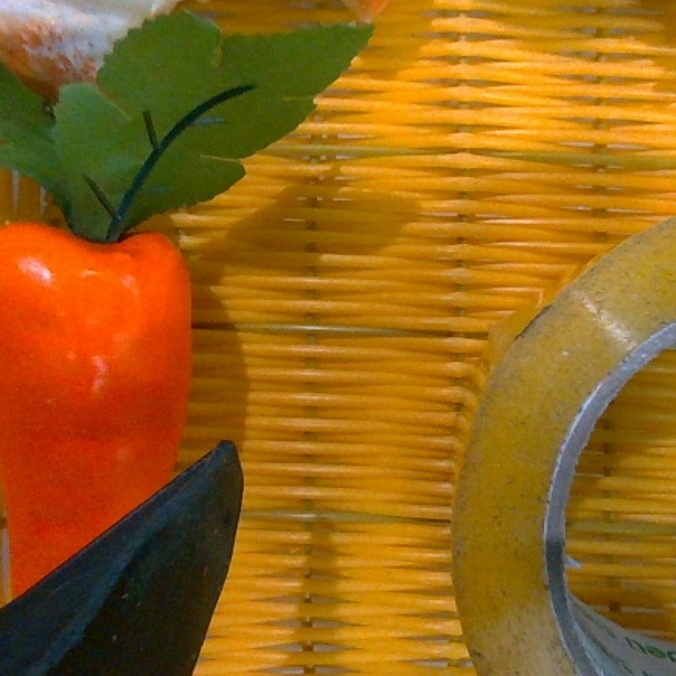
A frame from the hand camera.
Where is the carrot relative to my fingertips, in my own frame? (in millimeters)
Answer:
Left: 71 mm; up: 8 mm; forward: 15 mm
Work out how much the end effector should move sideways and vertically to point at the tape. (in millimeters)
Answer:
Right: 7 mm; up: 10 mm
